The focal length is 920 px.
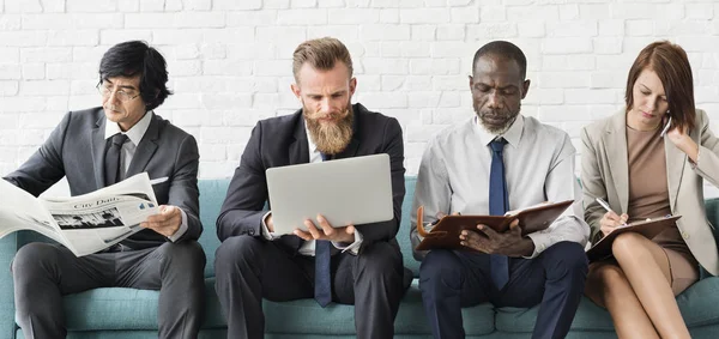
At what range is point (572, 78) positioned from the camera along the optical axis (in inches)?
159

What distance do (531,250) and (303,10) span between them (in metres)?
1.71

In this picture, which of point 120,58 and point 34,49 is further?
point 34,49

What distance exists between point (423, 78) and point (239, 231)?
140cm

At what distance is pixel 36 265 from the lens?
2980 millimetres

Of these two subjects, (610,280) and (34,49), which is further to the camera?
(34,49)

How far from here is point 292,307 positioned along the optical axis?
9.85 ft

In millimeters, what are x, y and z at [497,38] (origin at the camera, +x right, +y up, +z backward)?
(610, 576, -4035)

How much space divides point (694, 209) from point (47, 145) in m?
2.31

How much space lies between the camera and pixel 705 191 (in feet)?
13.4

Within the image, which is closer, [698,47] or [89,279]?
[89,279]

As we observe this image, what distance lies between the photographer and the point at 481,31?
159 inches

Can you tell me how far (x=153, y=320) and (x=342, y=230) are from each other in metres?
0.78

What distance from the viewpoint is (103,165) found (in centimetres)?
321

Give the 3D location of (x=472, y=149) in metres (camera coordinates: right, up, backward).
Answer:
(0.39, 0.07, -3.16)

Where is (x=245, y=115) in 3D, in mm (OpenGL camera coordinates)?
(-509, 240, -4074)

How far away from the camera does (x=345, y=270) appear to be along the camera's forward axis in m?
2.96

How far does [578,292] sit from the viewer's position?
9.20 feet

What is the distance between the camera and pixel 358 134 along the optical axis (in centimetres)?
310

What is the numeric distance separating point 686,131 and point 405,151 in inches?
49.4

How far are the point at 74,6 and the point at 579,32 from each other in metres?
2.24
